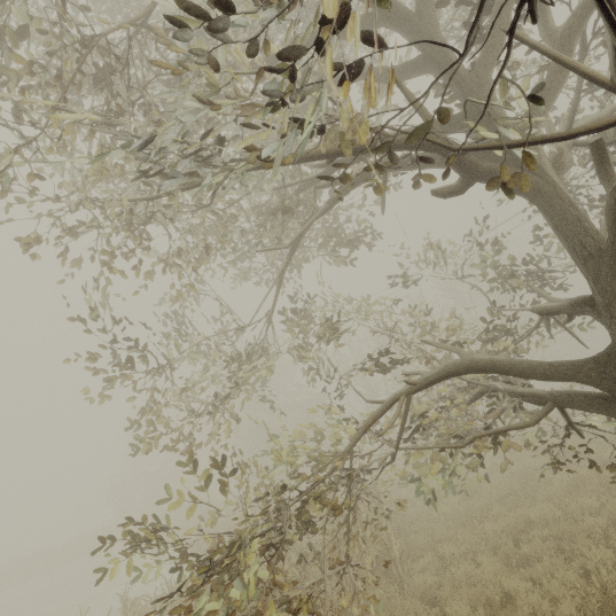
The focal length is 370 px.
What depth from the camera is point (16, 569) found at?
29.1m

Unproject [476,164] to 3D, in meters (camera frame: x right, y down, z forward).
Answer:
(1.79, -1.53, 4.00)

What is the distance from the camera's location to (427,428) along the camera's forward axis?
566 centimetres

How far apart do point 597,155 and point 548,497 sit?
31.5 feet

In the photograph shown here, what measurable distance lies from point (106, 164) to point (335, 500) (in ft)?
16.0

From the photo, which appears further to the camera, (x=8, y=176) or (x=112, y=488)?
(x=112, y=488)

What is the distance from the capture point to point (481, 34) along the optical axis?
4875mm

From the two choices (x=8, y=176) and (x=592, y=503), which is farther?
(x=592, y=503)

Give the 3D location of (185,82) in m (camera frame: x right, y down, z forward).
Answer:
(-1.04, -1.89, 3.05)

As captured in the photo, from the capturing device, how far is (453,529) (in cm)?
985

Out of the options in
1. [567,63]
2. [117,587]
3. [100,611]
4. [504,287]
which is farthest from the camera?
[117,587]

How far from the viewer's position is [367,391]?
23368mm

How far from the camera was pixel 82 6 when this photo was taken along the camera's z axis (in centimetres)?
392

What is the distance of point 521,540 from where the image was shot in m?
8.58

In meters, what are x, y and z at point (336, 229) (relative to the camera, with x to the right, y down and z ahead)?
(0.64, -1.79, 8.51)

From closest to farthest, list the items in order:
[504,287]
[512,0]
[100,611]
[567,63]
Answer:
1. [567,63]
2. [512,0]
3. [504,287]
4. [100,611]

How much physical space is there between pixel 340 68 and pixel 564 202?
12.0 feet

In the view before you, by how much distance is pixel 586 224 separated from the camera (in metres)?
4.12

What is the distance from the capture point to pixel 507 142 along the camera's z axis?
263 cm

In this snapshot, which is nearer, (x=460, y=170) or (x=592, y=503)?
(x=460, y=170)

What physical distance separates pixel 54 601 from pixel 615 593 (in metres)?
28.1

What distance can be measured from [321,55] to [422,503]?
14.7 meters

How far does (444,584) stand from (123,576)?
22021 millimetres
